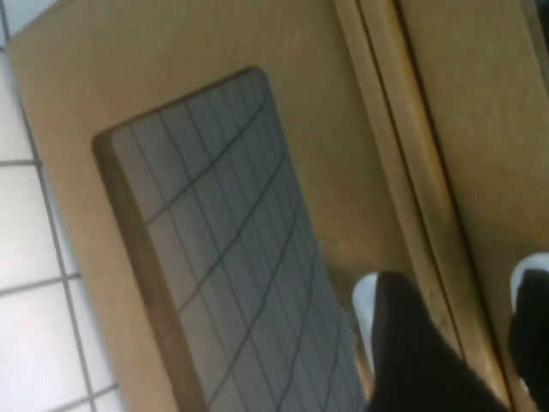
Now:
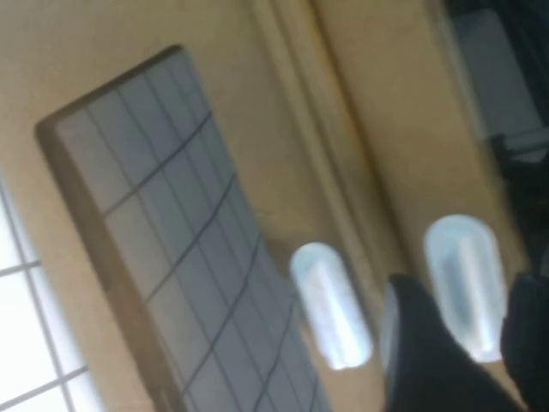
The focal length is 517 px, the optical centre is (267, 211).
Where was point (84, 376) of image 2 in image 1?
[113, 394]
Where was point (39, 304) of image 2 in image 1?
[74, 316]
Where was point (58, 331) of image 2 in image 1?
[91, 346]
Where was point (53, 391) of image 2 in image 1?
[82, 407]
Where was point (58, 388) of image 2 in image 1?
[87, 404]
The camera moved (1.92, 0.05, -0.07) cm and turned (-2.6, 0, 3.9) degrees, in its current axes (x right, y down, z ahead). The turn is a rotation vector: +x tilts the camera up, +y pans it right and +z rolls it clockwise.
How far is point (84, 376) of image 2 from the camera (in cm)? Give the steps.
In image 1: (113, 394)
Lens distortion: small
With the camera's turn undone = (113, 394) rotated by (2.6, 0, -3.9) degrees = (127, 378)
Parallax in x = 127 - 84 = 43 px
Pixels from centre = 127 - 267 = -140 px
Depth = (focal length * move right - pixels from centre * move ahead) / parallax = (517 * 1.92 - (-140) * (-0.07)) / 43 = (992.64 - 9.8) / 43 = 982.84 / 43 = 22.9 cm
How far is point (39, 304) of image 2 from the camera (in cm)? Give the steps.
In image 1: (74, 316)
Lens distortion: small
With the camera's turn undone = (74, 316) rotated by (2.6, 0, -3.9) degrees = (82, 305)
Parallax in x = 82 - 39 = 43 px
Pixels from centre = 82 - 267 = -185 px
Depth = (focal length * move right - pixels from centre * move ahead) / parallax = (517 * 1.92 - (-185) * (-0.07)) / 43 = (992.64 - 12.95) / 43 = 979.69 / 43 = 22.8 cm
